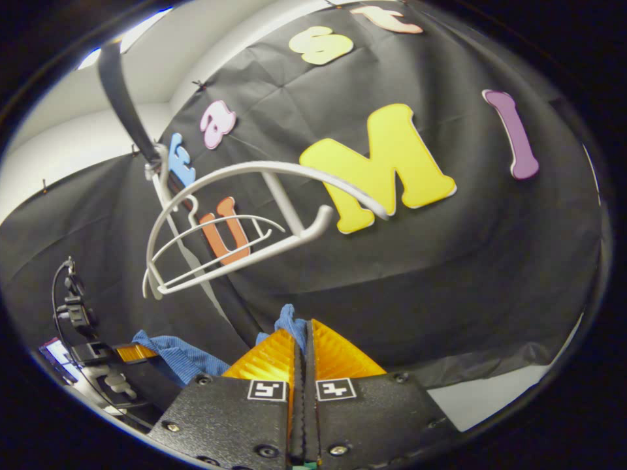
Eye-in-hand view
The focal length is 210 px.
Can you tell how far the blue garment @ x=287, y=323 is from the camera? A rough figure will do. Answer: Approx. 0.12 m.
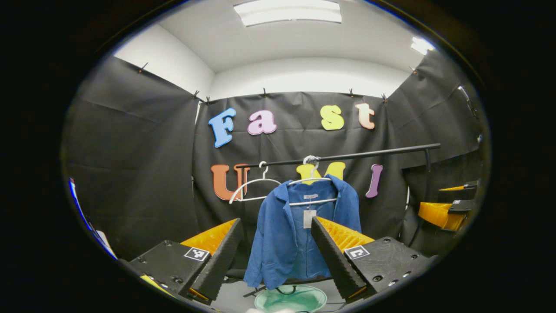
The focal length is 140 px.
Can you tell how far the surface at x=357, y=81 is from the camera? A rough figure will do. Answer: Approx. 1.36 m.
